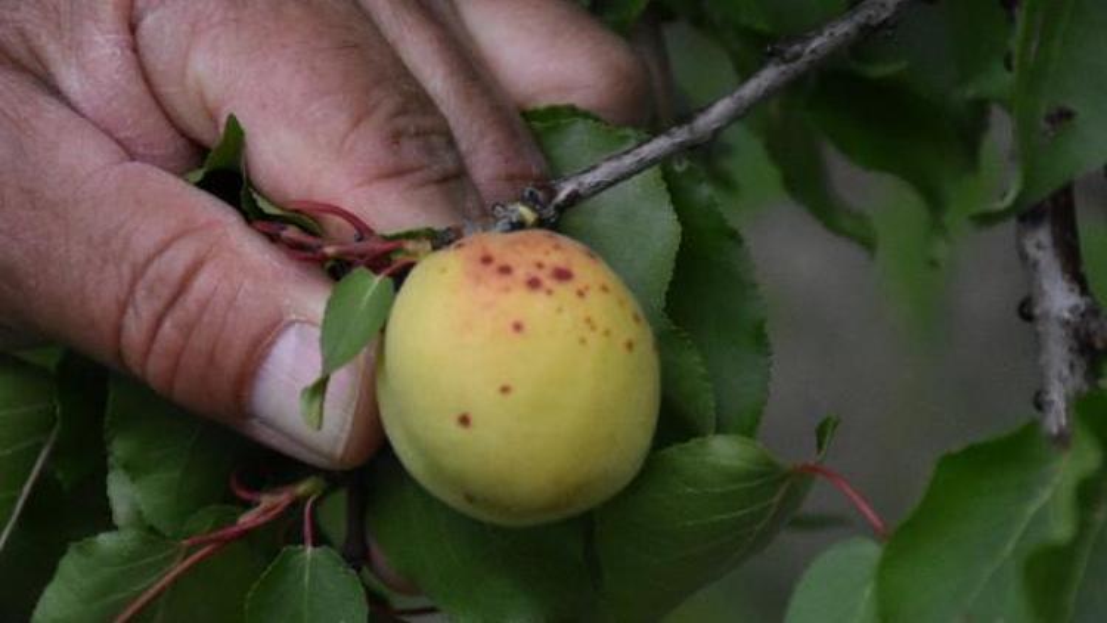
How wide does the apricot at (x=518, y=378) measure? That'd be about 4.0cm.
Estimate depth: the apricot at (x=518, y=378). I'd say 43.8cm.
